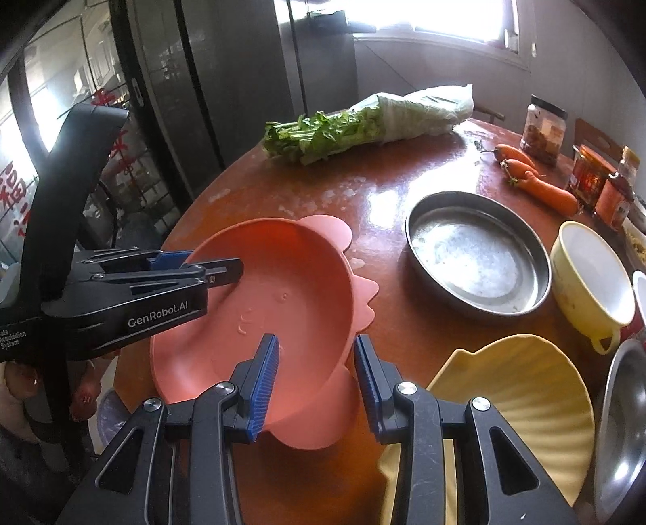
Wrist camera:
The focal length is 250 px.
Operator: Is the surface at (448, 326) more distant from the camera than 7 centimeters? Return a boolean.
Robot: True
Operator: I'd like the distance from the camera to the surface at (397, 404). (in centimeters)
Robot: About 7.3 centimeters
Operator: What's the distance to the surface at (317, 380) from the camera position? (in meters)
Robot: About 0.123 meters
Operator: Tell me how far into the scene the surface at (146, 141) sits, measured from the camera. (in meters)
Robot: About 1.089 meters
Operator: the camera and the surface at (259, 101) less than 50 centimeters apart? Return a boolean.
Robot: False
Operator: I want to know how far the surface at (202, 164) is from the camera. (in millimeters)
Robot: About 1161 millimeters
